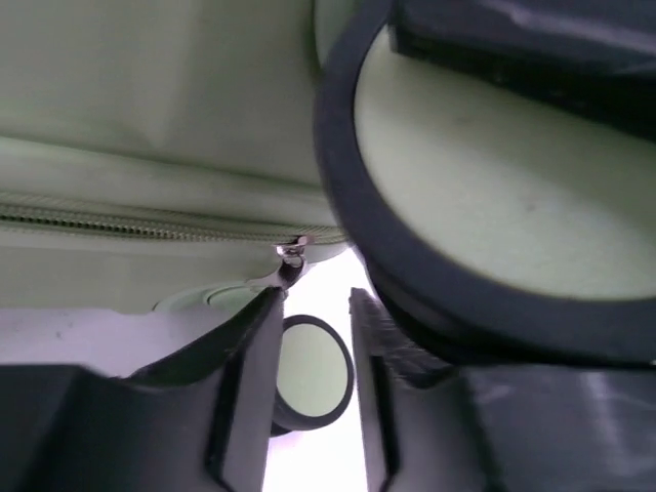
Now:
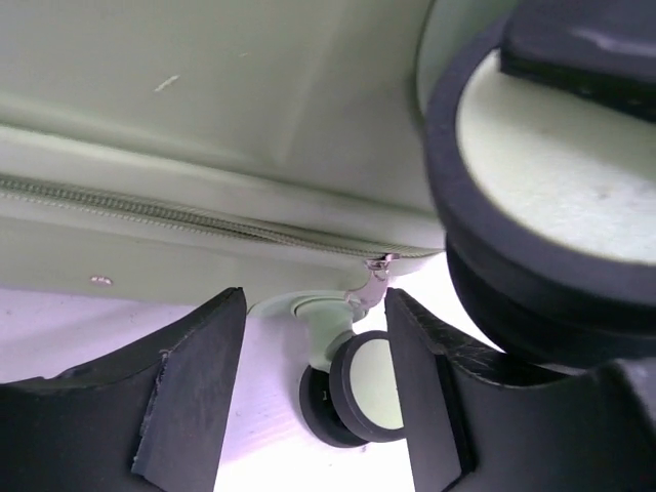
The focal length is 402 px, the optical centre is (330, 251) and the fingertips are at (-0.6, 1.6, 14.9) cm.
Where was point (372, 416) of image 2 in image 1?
[298, 407]
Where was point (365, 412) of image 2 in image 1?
[290, 404]
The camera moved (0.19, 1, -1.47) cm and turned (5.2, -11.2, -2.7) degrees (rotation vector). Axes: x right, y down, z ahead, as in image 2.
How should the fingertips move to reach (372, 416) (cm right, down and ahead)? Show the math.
Match in image 1: (298, 407)
Lens distortion: small
Corrected for the turn = (298, 407) rotated by (-5.2, 11.2, 2.7) degrees = (369, 451)
Shift in y = 451 - 416 = 35 px
Pixels from centre = 451 - 251 = 200 px
Depth = (focal length × move down - pixels from centre × move ahead) / shift = (402 × 1 - 200 × (-1.47)) / 35 = (402 - (-294)) / 35 = 696 / 35 = 19.9 cm
Right of the camera = (x - centre x) × depth / focal length = (372 - 330) × 19.9 / 402 = 2.1 cm
Down from the camera = (y - centre y) × depth / focal length = (416 - 251) × 19.9 / 402 = 8.2 cm
From the fingertips = (right, down, depth) - fingertips = (2.1, 8.2, 19.9) - (-0.6, 1.6, 14.9) = (2.7, 6.6, 5.0) cm
Would the fingertips close on that exact spot? no
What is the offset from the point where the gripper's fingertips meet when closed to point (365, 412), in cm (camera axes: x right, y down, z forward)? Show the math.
Match in image 1: (290, 404)
Lens distortion: small
Corrected for the turn = (290, 404) rotated by (-5.2, 11.2, 2.7) degrees = (360, 447)
Shift in y = 447 - 412 = 35 px
Pixels from centre = 447 - 251 = 196 px
Depth = (focal length × move down - pixels from centre × move ahead) / shift = (402 × 1 - 196 × (-1.47)) / 35 = (402 - (-288.12)) / 35 = 690.12 / 35 = 19.7 cm
Right of the camera = (x - centre x) × depth / focal length = (365 - 330) × 19.7 / 402 = 1.7 cm
Down from the camera = (y - centre y) × depth / focal length = (412 - 251) × 19.7 / 402 = 7.9 cm
From the fingertips = (right, down, depth) - fingertips = (1.7, 7.9, 19.7) - (-0.6, 1.6, 14.9) = (2.3, 6.3, 4.8) cm
Would the fingertips close on that exact spot? no
